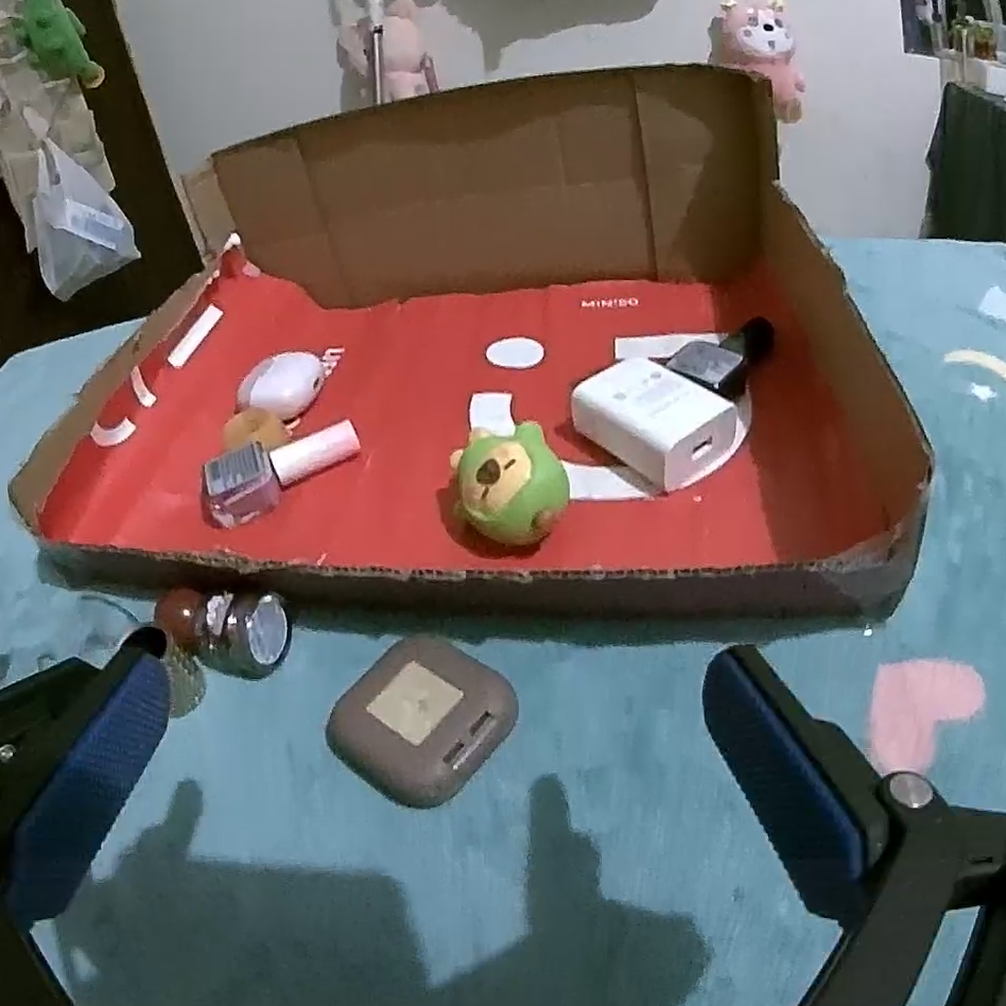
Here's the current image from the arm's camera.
Ignore everything else; how wide is the green toy @ (512, 483) in centimeters? Answer in JSON.
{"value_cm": 4.1}
how far apart the green toy @ (512, 483) and the white charger @ (658, 421)
Use centimeters. Answer in JSON.
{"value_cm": 6.7}
Which one is more distant from the lens: the cardboard tray @ (618, 172) or the white charger @ (658, 421)? Answer in JSON.
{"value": "cardboard tray"}
I want to know how far the brown charger @ (429, 713) is from the camera. Use centimeters. Answer in JSON.
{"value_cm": 18.4}
From the camera, how far is the green toy @ (512, 483) in centimeters? Answer in JSON.
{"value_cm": 22.9}
